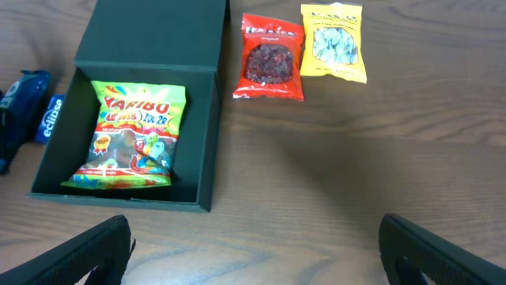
(1) the fingertips are the origin. camera axes are x right, y down, z forward. where is the blue packet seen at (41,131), in m?
Solution: [-0.312, -0.048, 0.284]
